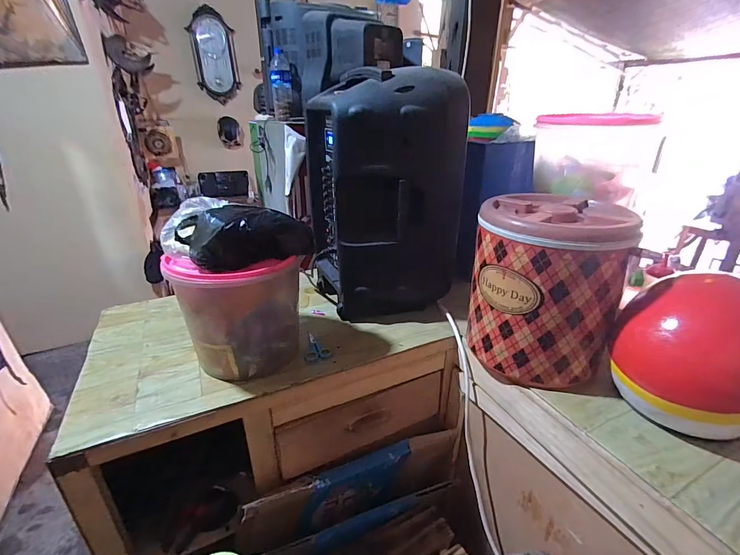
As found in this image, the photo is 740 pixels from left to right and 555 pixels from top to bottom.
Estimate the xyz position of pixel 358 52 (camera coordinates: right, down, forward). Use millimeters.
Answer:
(-37, -726, 1171)

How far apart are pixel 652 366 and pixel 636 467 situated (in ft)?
0.511

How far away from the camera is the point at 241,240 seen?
0.633 meters

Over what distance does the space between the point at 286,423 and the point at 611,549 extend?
0.617 meters

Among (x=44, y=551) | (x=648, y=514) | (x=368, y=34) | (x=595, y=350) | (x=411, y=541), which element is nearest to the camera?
(x=648, y=514)

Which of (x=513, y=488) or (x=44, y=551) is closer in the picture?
(x=513, y=488)

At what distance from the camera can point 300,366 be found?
2.515 feet

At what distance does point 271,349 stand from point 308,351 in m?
0.101

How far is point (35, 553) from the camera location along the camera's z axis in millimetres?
1441

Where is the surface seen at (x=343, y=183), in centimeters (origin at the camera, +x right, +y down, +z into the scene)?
(-5.5, -19.6, 75.9)

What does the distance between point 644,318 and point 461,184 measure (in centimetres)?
44.0

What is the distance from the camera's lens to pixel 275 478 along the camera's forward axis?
2.546 feet

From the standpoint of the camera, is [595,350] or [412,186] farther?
[412,186]

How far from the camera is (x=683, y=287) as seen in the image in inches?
23.24

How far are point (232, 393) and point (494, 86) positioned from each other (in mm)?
1341

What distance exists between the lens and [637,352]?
597 millimetres

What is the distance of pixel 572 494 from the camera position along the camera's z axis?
0.671 meters

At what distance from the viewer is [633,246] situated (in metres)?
0.594

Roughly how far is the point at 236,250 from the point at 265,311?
14.0 cm

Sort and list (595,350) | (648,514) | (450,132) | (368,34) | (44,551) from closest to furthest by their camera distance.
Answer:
(648,514), (595,350), (450,132), (368,34), (44,551)

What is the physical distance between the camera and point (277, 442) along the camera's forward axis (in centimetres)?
75.1

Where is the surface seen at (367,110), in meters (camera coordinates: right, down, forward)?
(-0.004, -0.328, 0.715)

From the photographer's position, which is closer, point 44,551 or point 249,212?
point 249,212
